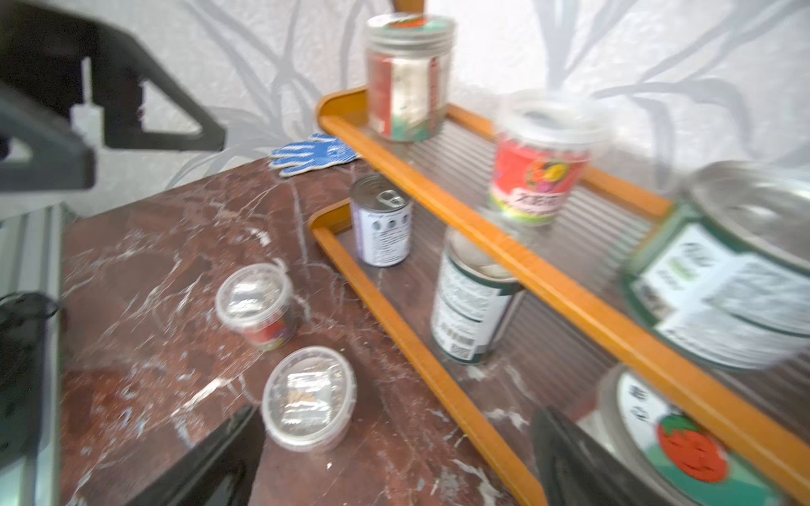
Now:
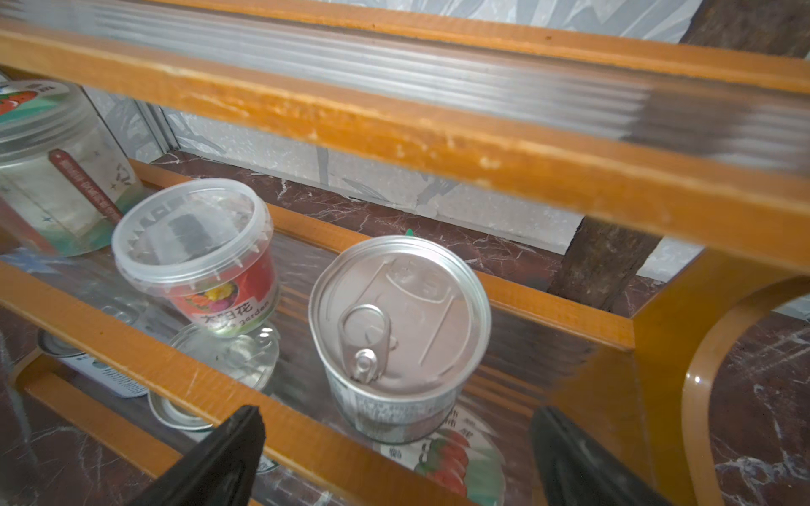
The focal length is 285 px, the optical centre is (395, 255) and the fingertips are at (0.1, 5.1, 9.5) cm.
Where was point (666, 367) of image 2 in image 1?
out of view
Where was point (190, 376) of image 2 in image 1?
[496, 233]
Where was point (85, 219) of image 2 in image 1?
[420, 115]
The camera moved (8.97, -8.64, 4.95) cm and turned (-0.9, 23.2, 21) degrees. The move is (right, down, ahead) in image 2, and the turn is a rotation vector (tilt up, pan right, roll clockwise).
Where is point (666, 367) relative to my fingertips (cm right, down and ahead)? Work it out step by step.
In image 1: out of view, so can't triangulate
Estimated depth ≈ 14.7 cm
Right of the camera ≈ 14.0 cm
Down from the camera ≈ 5.4 cm
From the fingertips = (right, down, depth) - fingertips = (14.0, 5.4, 14.7) - (0.1, 5.1, 9.5) = (13.9, 0.3, 5.2) cm
Between the fingers? no
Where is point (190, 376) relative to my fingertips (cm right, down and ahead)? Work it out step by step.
In image 1: (496, 233)
Lens distortion: small
Without the rotation = (496, 233) rotated by (0.9, -23.2, -21) degrees = (365, 217)
Disparity in x = 365 - 190 = 175 px
Pixels from centre = 365 - 395 = -30 px
Depth = (focal length × move right - pixels from centre × move ahead) / disparity = (285 × 8.97 - (-30) × 4.95) / 175 = (2556.45 - (-148.5)) / 175 = 2704.95 / 175 = 15.5 cm
Right of the camera ≈ -11.2 cm
Down from the camera ≈ 6.2 cm
From the fingertips = (right, down, depth) - fingertips = (-11.2, 6.2, 15.5) - (0.1, 5.1, 9.5) = (-11.3, 1.1, 6.0) cm
Between the fingers? no
